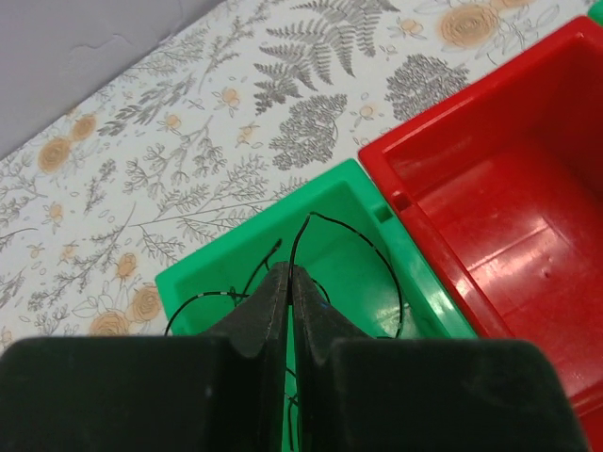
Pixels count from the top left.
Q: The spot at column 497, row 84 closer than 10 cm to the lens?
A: No
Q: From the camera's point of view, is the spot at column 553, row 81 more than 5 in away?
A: Yes
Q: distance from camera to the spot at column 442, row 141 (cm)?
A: 18.8 cm
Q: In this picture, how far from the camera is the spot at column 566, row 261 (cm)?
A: 20.2 cm
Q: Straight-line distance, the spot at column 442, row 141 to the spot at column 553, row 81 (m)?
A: 0.061 m
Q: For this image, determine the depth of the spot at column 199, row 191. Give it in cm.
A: 29.7 cm
